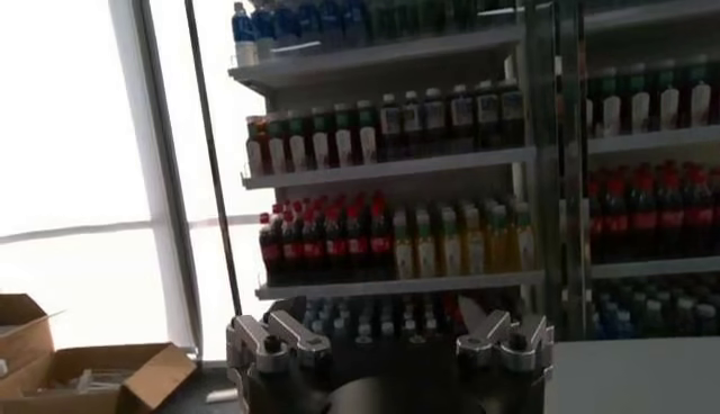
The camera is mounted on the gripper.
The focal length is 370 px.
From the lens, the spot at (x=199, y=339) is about 2.0 metres away.
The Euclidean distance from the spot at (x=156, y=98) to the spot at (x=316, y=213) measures 1.2 metres.
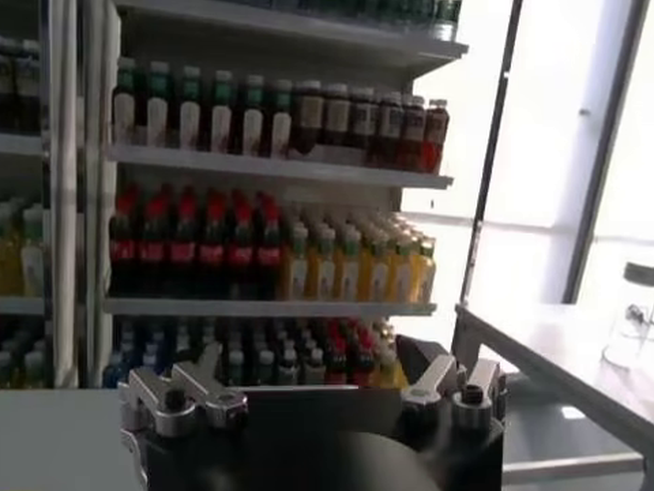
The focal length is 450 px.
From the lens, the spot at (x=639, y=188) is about 2.2 metres away.
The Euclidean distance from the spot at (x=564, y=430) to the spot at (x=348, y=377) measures 1.4 metres.
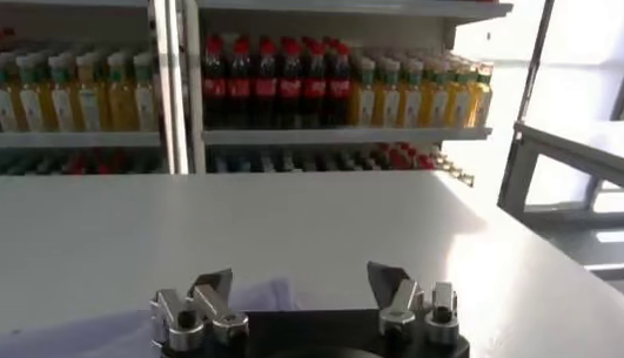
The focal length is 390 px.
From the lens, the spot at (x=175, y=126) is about 1.0 metres away.
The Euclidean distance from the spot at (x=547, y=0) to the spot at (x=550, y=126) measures 0.3 metres.
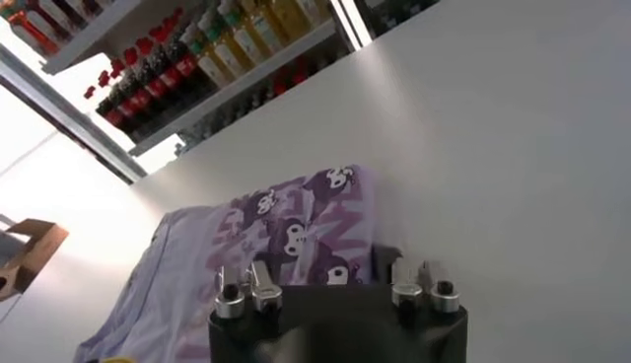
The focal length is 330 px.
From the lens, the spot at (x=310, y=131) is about 0.4 metres away.
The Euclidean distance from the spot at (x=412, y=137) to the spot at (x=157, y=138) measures 1.1 metres.
